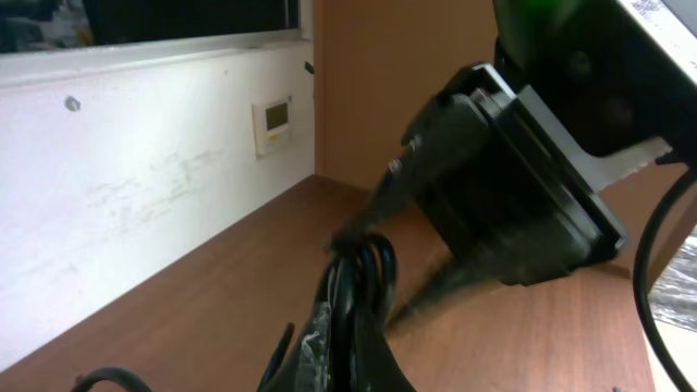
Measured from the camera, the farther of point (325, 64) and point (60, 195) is point (325, 64).
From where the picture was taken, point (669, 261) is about 0.697 metres away.
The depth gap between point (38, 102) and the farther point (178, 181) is 0.210 metres.
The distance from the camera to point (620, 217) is 0.711 metres.
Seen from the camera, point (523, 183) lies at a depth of 0.142 metres.
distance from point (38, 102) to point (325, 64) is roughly 0.624 metres
